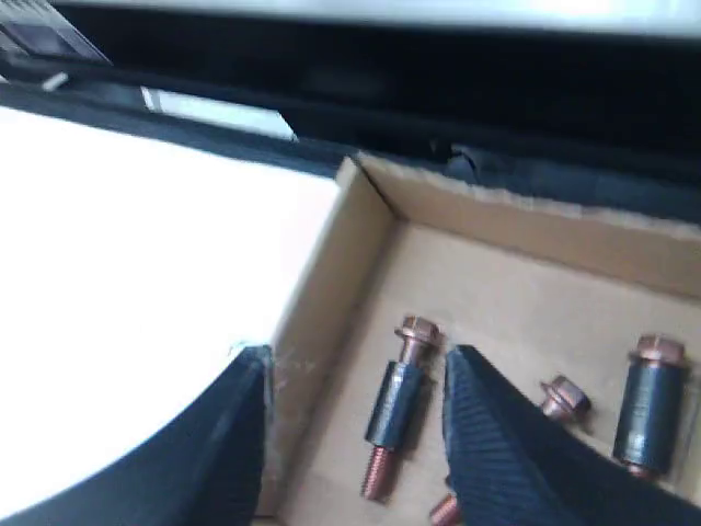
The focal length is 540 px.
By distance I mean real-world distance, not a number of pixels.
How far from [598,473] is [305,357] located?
0.18 metres

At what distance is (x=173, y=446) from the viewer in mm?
74

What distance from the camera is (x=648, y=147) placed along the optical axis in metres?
0.24

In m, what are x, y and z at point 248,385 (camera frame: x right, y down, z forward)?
(-0.019, 0.025, 0.092)

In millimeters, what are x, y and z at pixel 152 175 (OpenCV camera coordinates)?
(-150, -46, 393)

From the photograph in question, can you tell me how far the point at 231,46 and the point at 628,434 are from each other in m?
0.30

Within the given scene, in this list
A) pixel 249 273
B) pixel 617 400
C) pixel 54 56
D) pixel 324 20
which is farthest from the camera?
pixel 54 56

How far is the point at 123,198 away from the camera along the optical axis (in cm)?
39.3

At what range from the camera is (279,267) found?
1.037ft

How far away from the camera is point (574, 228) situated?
225 mm

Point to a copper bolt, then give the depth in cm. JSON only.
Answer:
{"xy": [561, 398], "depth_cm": 21.9}

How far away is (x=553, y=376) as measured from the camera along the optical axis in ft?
0.77

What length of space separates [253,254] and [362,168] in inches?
4.06

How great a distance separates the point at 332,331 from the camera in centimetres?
26.6

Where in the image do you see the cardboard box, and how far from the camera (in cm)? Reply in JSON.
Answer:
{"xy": [330, 287], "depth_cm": 25.8}

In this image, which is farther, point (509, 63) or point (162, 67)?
point (162, 67)

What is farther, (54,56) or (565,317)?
(54,56)

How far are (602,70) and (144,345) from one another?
287 millimetres

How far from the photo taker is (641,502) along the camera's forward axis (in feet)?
0.22
